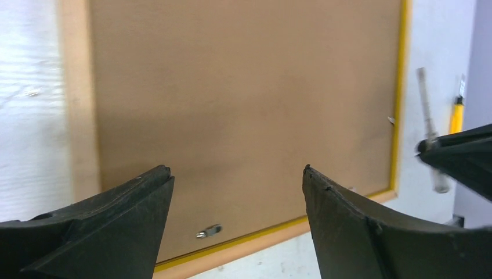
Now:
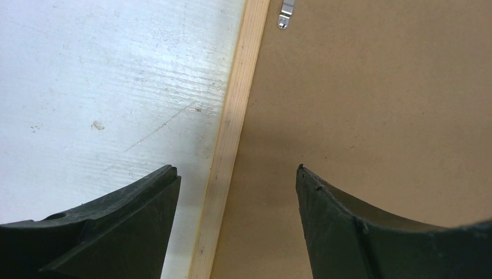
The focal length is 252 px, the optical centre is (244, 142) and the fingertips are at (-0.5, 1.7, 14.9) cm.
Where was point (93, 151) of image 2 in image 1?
out of view
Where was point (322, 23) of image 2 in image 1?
out of view
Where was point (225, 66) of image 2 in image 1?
[53, 39]
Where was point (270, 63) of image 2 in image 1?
[108, 32]
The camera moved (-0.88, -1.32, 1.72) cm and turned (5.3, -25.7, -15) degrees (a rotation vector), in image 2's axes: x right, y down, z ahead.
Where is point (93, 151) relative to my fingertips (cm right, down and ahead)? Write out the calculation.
Same point in image 1: out of view, so can't triangulate
Depth: about 17.7 cm
Right of the camera = (x - centre x) * depth / focal length = (93 - 244) * 17.7 / 252 = -10.6 cm
Down from the camera = (y - centre y) * depth / focal length = (151 - 142) * 17.7 / 252 = 0.6 cm
Offset = (right, down, depth) - fingertips = (-10.6, 0.6, 17.7) - (-0.5, 1.7, 14.9) = (-10.1, -1.1, 2.8) cm
Between the fingers? no
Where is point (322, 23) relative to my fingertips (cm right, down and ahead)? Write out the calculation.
Same point in image 1: out of view, so can't triangulate
Depth: about 18.7 cm
Right of the camera = (x - centre x) * depth / focal length = (322 - 244) * 18.7 / 252 = 5.8 cm
Down from the camera = (y - centre y) * depth / focal length = (23 - 142) * 18.7 / 252 = -8.8 cm
Offset = (right, down, depth) - fingertips = (5.8, -8.8, 18.7) - (-0.5, 1.7, 14.9) = (6.3, -10.5, 3.8) cm
Between the fingers? no
